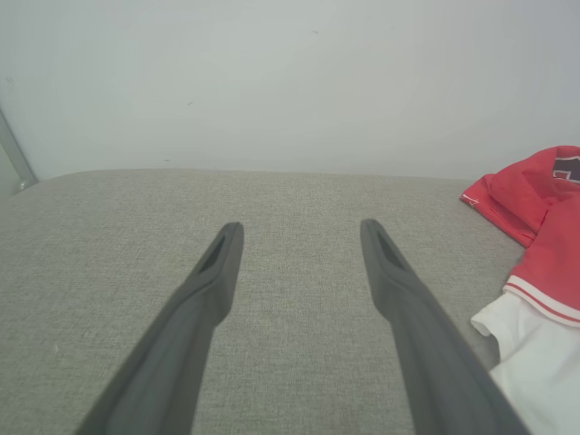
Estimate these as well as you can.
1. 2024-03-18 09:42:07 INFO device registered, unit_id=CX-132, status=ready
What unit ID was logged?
The logged unit ID is CX-132.
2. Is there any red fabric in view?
Yes, on the right.
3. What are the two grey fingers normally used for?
Gripping and picking things up.
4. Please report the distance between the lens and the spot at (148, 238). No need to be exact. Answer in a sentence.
The spot at (148, 238) appears at a camera distance of 0.28 m.
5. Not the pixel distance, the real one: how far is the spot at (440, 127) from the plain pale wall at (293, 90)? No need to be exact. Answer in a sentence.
From the spot at (440, 127) to the plain pale wall at (293, 90) it is 0.27 m.
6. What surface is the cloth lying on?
A flat, speckled grey surface.
